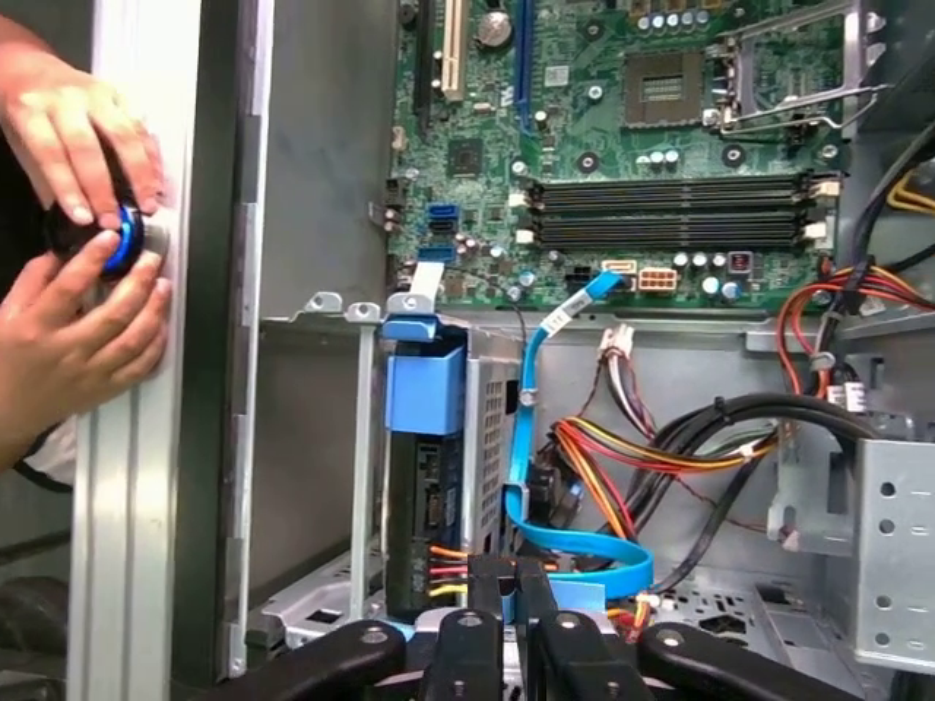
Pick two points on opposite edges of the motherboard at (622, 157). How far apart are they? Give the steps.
Actual size ≈ 24.2 cm
Opposite edges: (393, 157), (845, 157)
Apparent size = 845 - 393 = 452 px
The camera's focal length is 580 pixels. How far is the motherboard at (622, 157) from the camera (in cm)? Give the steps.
Depth = focal length · actual size / apparent size = 580 · 24.2 / 452 = 31.1 cm
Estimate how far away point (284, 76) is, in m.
0.26
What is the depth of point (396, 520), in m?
0.20
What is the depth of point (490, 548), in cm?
23.6
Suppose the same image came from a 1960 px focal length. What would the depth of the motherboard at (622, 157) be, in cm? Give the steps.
Depth = focal length · actual size / apparent size = 1960 · 24.2 / 452 = 104.9 cm
